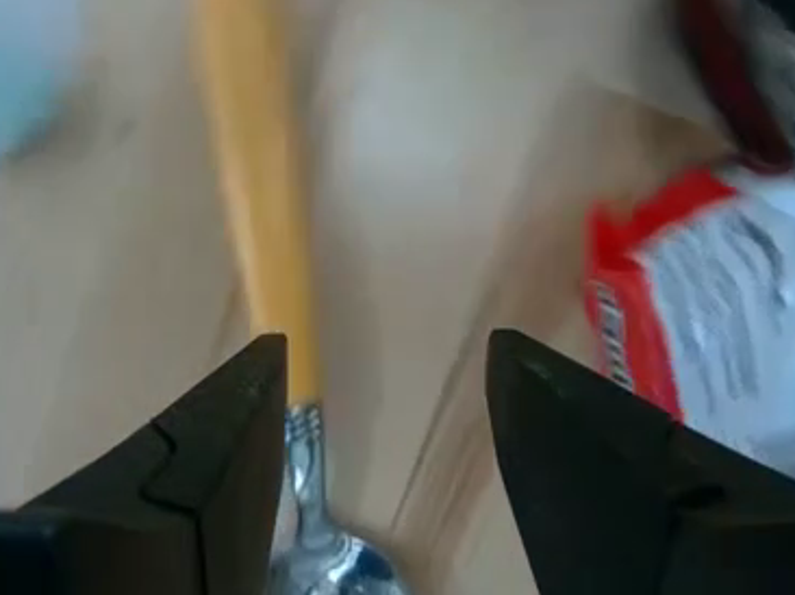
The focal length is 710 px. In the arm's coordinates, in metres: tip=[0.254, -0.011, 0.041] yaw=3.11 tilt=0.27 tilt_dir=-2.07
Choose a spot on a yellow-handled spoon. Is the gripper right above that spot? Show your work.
Yellow-handled spoon: at (331, 580)
Where the gripper would land: (339, 290)
Error right in the image ≈ -0.004 m
Error up in the image ≈ -0.069 m
Image right, in the arm's axes = (cos(yaw), sin(yaw)) = (cos(3.11), sin(3.11)) = (-1.000, 0.032)
Image up, in the arm's axes = (-sin(yaw), cos(yaw)) = (-0.032, -1.000)
Move = error right × image right + error up × image up = -0.004 × (-1.000, 0.032) + (-0.069) × (-0.032, -1.000) = (0.006, 0.069) m
Goal = tip + move = (0.254, -0.011) + (0.006, 0.069) = (0.260, 0.058) m
Length of the move = √(0.006² + 0.069²) = 0.069 m
Lined up (within 0.02 m)? 0.069 ≥ 0.02, so no
